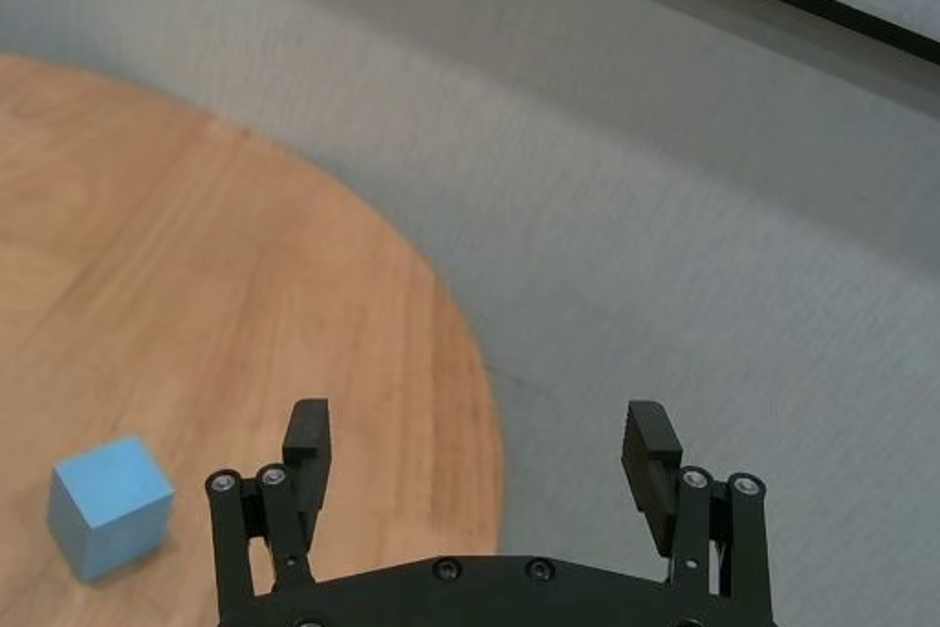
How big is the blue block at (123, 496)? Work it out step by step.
Real span: about 4.3 cm
Edge pixels: (51, 533), (164, 477)
Span in pixels = sqrt((164 - 51)^2 + (533 - 477)^2) = 126 px
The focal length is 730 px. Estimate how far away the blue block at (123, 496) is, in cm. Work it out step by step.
Depth = focal length * real span / span in pixels = 730 * 4.3 / 126 = 24.9 cm
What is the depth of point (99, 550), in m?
0.240
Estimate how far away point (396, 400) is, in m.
0.375
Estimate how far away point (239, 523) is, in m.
0.131
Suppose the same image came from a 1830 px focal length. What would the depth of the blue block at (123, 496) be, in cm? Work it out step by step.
Depth = focal length * real span / span in pixels = 1830 * 4.3 / 126 = 62.5 cm
